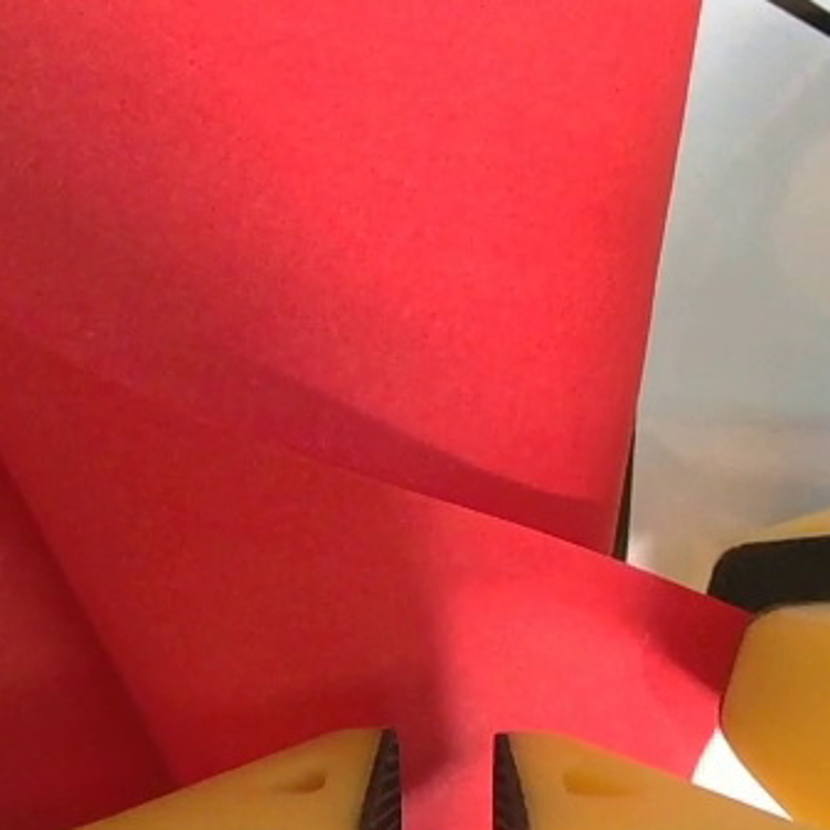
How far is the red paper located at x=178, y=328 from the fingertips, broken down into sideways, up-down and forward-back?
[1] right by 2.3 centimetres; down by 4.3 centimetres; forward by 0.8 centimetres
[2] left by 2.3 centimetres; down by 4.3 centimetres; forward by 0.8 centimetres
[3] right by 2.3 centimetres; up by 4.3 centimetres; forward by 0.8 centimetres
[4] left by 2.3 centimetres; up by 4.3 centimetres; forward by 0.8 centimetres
[4]
